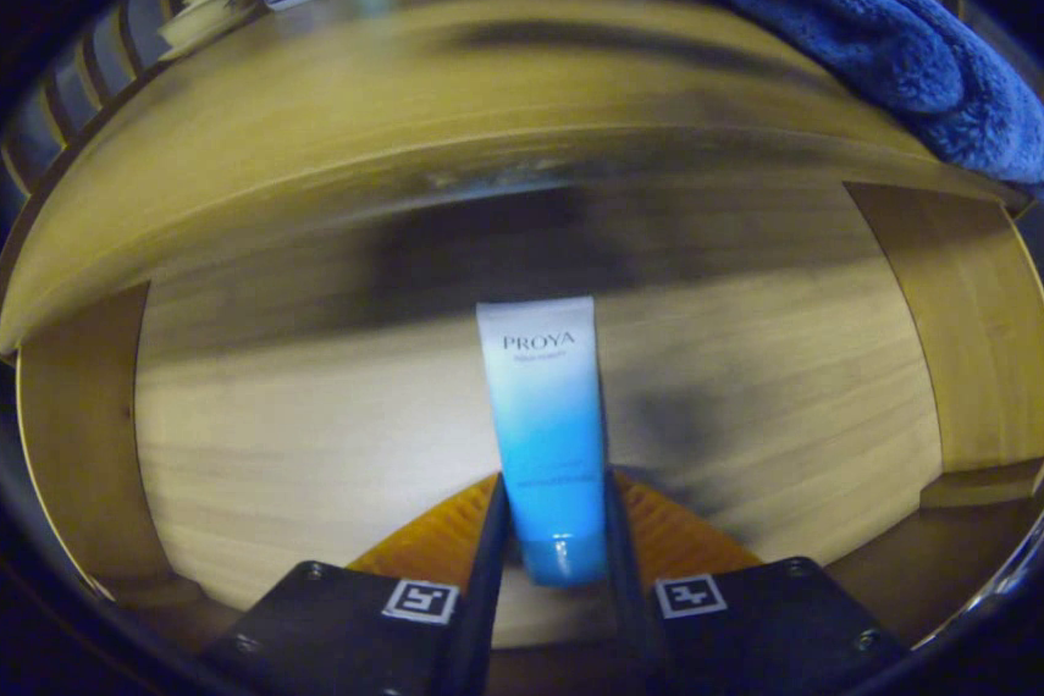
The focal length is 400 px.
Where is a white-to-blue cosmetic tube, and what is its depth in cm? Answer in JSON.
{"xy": [545, 426], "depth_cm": 12.2}
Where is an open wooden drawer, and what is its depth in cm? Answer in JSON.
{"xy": [315, 426], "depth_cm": 14.2}
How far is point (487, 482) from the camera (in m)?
0.134
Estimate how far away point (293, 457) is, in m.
0.137
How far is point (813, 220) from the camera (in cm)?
18.4
